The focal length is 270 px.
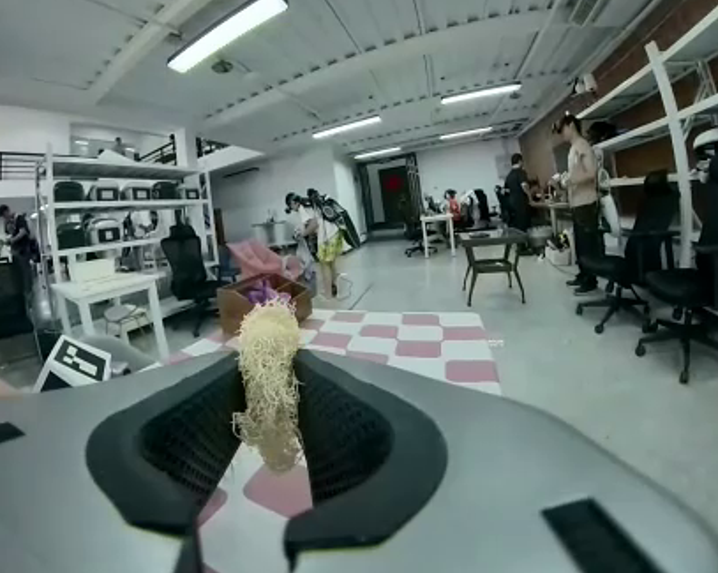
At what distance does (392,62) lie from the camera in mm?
2582

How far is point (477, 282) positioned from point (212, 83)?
417.3 centimetres

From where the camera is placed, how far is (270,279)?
28.91 inches

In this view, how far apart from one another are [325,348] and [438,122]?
20.730 feet

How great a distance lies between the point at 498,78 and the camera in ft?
11.843

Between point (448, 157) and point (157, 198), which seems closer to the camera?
point (157, 198)

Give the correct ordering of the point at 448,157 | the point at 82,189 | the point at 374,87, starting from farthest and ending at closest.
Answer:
the point at 448,157, the point at 374,87, the point at 82,189

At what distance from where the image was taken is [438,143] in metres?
5.514

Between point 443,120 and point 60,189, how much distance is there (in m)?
6.807

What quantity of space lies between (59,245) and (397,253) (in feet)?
18.556

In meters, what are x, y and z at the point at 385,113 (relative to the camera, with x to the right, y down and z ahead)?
(0.673, -3.181, 4.478)

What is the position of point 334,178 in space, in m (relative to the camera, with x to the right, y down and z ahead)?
(-0.399, -2.005, 4.763)

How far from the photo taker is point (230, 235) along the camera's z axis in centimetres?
507.7

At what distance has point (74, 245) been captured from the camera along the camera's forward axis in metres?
1.510

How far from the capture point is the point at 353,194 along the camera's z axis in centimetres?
549.2

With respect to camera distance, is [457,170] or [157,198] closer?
[157,198]

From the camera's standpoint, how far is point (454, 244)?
5122 millimetres
